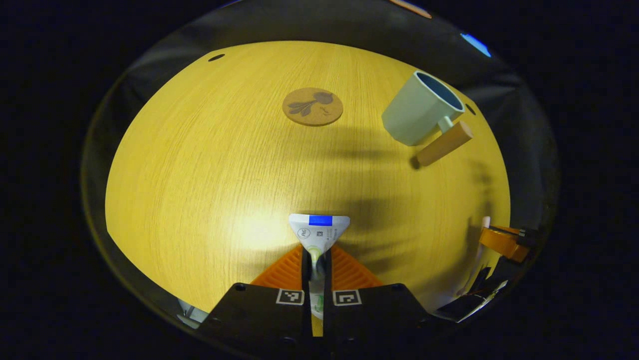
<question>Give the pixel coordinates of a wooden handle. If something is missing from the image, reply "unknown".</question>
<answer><444, 144></answer>
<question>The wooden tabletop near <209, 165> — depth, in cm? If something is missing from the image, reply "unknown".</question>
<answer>15.7</answer>
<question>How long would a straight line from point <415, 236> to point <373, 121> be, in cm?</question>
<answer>18.6</answer>
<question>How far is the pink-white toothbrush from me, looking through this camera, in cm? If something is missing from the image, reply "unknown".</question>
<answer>unknown</answer>
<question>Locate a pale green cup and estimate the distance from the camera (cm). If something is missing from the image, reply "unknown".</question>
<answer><419, 110>, 13.6 centimetres</answer>
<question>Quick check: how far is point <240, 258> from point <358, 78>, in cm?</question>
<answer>37.1</answer>
